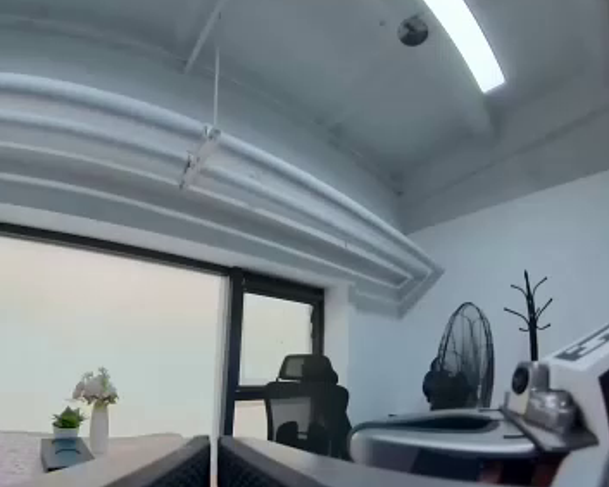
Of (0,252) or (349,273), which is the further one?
(349,273)

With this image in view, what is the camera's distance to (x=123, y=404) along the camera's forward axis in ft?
3.422

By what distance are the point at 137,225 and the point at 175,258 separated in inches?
16.44

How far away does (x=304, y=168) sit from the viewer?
2.245 meters

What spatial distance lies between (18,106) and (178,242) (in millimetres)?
1028

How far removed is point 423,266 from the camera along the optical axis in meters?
2.613

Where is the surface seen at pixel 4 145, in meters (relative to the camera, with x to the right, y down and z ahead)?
(-1.300, -0.582, 0.703)

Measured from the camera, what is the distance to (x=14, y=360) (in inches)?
27.87

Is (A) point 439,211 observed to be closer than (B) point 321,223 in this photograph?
No

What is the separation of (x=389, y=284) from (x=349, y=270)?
0.748m

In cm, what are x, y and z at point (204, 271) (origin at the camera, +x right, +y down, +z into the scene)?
(-67.2, 18.0, 169.0)

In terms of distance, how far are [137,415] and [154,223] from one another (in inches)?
45.39

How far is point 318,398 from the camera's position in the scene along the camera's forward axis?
1447mm

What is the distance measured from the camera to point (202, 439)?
0.262ft

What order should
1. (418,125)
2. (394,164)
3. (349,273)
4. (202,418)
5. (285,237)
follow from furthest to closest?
(394,164)
(418,125)
(349,273)
(285,237)
(202,418)

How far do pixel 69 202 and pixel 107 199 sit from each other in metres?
0.199

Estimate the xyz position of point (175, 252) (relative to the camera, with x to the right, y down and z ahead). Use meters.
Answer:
(-0.800, 0.036, 1.514)

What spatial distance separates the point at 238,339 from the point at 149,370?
642mm

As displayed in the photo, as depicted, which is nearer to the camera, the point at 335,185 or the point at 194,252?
the point at 194,252

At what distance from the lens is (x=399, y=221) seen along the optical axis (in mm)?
3249

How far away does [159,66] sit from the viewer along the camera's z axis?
1.589 meters

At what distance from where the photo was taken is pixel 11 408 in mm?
592

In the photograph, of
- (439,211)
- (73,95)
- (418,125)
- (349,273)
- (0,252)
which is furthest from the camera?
(439,211)
